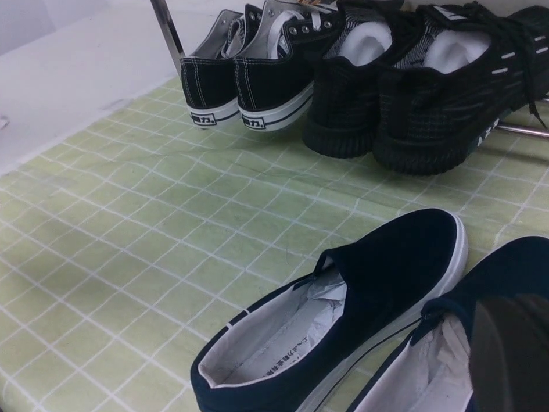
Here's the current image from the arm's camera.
nearer of the spot at pixel column 101, row 130 and the spot at pixel column 207, row 262:
the spot at pixel column 207, row 262
the spot at pixel column 118, row 287 z-depth:
0.53m
the spot at pixel column 344, row 361 z distance from camera:
0.36m
depth difference (the spot at pixel column 11, row 75 farther than the spot at pixel column 417, row 194):
0.66m
depth of the spot at pixel column 418, row 45:
0.51m
straight-line distance the spot at pixel column 418, row 45 to the spot at pixel column 344, row 361:
0.32m
distance between the spot at pixel column 118, row 287 and the spot at pixel column 101, row 130:
0.39m
